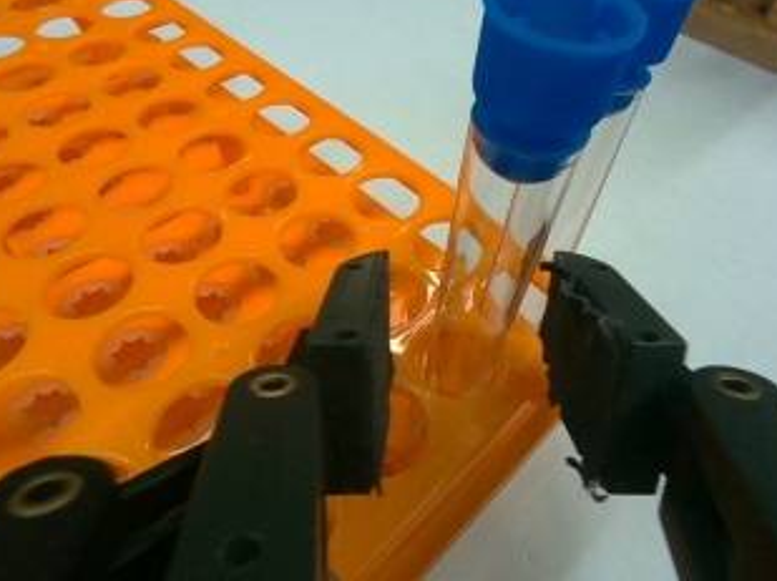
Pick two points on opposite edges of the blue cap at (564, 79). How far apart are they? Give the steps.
Physical size ≈ 1.4 cm
Opposite edges: (473, 79), (619, 79)
Size in the image = 619 − 473 = 146 px
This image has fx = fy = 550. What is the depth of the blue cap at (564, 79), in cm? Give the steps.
Distance from the camera = focal length × physical size / size in the image = 550 × 1.4 / 146 = 5.3 cm
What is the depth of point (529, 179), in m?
0.062
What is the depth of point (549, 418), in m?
0.104
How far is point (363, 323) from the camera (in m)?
0.076
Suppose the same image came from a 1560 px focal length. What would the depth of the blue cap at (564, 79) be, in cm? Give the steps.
Distance from the camera = focal length × physical size / size in the image = 1560 × 1.4 / 146 = 15.0 cm
